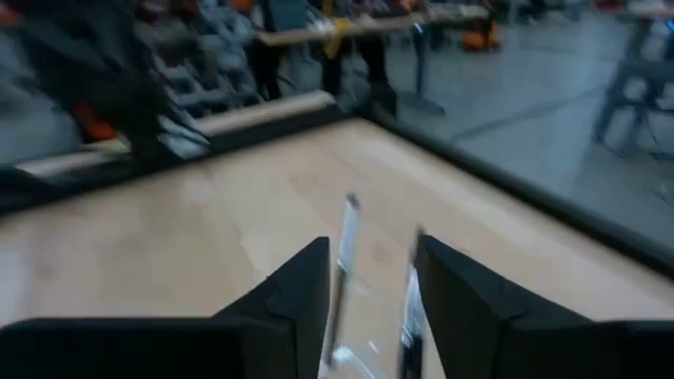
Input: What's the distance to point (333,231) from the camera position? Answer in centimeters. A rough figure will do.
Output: I'd estimate 37 cm.
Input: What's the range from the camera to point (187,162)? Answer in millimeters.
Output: About 514 mm from the camera.
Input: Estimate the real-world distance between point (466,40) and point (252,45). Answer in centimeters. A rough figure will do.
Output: Best guess: 334 cm.
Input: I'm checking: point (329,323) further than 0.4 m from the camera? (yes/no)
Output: no
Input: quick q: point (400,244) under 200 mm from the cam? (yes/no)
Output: no
